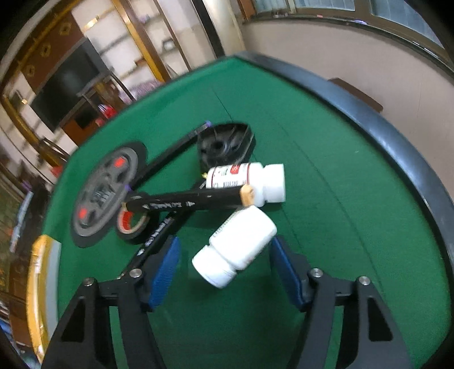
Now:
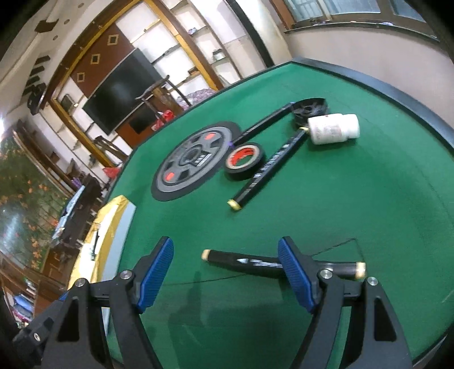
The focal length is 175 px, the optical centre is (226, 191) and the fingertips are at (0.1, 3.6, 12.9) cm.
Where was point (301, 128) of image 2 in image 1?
[204, 177]
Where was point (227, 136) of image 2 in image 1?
[132, 169]
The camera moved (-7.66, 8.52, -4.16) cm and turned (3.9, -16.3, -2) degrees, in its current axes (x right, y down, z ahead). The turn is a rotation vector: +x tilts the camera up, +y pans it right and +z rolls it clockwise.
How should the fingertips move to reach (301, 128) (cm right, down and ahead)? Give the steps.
Same point in image 1: (204, 177)
Lens distortion: too large to triangulate
Depth by eye ≈ 21.5 cm
Right of the camera ≈ 10.4 cm
Down from the camera ≈ -8.7 cm
Offset = (right, down, depth) - fingertips = (10.4, -8.7, 21.5) - (0.1, 3.6, 12.9) = (10.3, -12.3, 8.6) cm
Would the fingertips close on that exact spot? no
